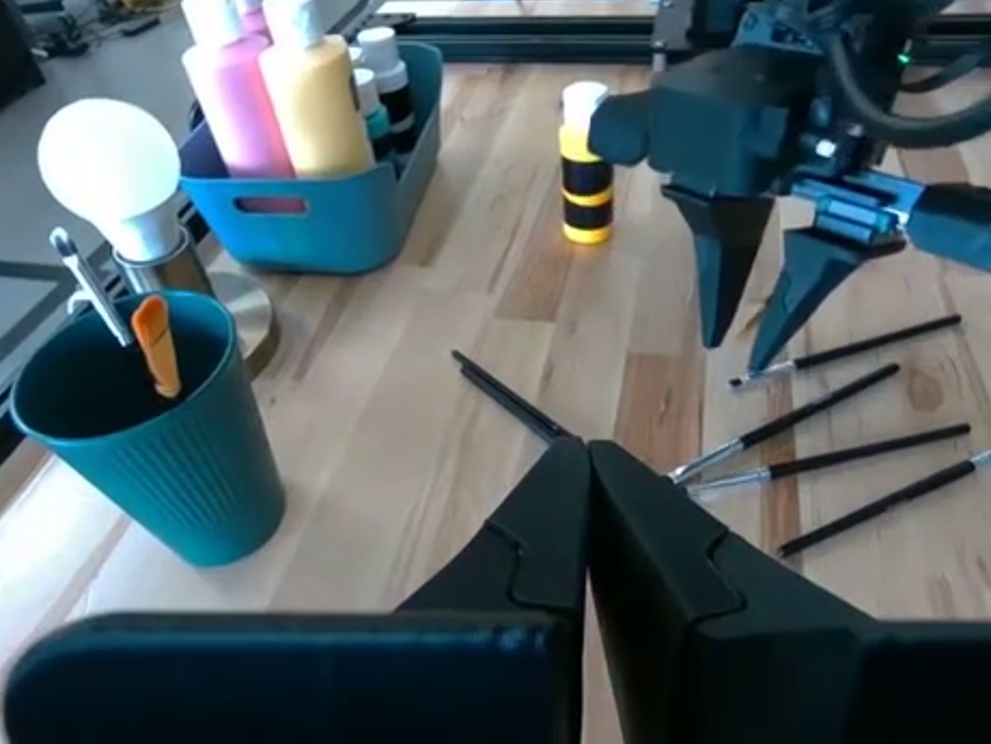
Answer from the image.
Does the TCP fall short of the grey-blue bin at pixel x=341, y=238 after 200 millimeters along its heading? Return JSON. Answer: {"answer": true}
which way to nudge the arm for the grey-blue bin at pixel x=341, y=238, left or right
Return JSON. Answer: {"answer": "left"}
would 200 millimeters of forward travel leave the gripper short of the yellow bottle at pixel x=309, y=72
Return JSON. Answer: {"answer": true}
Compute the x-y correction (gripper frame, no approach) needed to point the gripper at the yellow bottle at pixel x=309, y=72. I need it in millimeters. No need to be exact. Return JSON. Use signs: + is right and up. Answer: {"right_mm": -130, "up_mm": 74}
